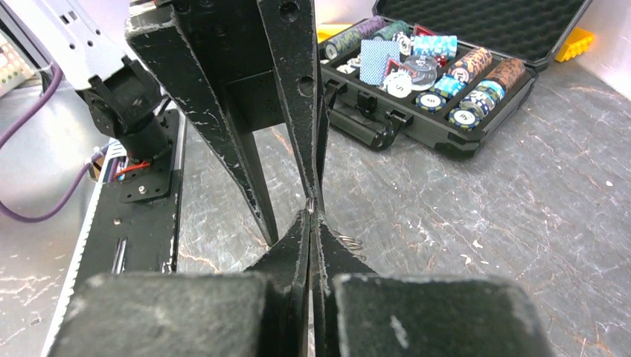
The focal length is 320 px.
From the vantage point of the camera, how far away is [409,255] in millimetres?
367

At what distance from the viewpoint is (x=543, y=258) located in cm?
35.2

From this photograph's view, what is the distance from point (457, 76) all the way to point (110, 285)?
1.767 feet

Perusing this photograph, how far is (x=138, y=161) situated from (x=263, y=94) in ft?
1.259

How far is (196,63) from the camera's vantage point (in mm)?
131

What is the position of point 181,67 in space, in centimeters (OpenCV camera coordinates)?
(-5.4, -4.6, 13.0)

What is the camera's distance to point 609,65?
0.546 m

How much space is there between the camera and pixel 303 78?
14.5cm

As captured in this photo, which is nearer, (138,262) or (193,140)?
(138,262)

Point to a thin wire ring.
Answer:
(310, 206)

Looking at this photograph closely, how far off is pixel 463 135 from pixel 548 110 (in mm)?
209

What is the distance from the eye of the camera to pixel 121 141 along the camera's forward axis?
0.456m

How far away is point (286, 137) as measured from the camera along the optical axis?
0.510m

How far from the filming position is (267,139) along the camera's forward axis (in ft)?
1.682

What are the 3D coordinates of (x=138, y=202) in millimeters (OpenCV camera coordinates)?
(-244, 32, 446)

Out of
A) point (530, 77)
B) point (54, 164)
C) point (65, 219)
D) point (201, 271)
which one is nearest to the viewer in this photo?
point (201, 271)

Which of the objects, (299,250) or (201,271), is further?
(201,271)

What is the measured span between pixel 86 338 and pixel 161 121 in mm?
568
